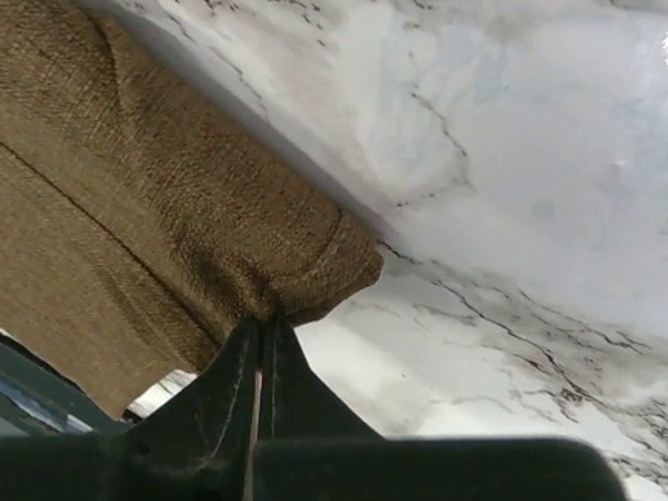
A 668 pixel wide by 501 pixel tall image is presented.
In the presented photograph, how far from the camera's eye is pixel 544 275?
5.22 inches

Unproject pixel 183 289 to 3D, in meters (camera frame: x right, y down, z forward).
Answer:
(-0.040, 0.010, 0.160)

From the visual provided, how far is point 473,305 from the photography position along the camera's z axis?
0.484 feet

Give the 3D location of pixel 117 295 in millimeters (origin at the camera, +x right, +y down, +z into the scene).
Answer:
(-67, 14, 182)

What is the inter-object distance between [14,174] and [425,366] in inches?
5.05

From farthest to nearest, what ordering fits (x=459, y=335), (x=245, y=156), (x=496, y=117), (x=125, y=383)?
1. (x=125, y=383)
2. (x=459, y=335)
3. (x=245, y=156)
4. (x=496, y=117)

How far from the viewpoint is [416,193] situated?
0.424ft

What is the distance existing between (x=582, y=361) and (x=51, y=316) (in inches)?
6.77

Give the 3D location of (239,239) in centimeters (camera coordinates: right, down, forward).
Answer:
(-2.1, -0.2, 13.5)

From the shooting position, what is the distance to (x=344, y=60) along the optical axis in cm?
11.3

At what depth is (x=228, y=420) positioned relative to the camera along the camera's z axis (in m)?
0.085

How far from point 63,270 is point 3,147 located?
0.046 m

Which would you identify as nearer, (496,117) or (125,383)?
(496,117)

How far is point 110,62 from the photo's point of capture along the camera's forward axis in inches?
4.91

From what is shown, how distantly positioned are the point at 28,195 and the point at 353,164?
0.100 metres

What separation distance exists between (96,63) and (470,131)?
78 millimetres

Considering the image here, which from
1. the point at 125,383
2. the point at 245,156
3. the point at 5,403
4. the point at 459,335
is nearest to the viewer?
the point at 245,156

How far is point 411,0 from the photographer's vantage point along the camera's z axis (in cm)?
10.1

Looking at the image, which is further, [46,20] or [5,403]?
[5,403]

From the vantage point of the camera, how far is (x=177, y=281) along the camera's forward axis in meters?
0.158

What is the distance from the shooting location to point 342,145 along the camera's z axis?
127mm

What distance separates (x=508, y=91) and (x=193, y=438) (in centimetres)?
7.6

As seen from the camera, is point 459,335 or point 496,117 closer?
point 496,117
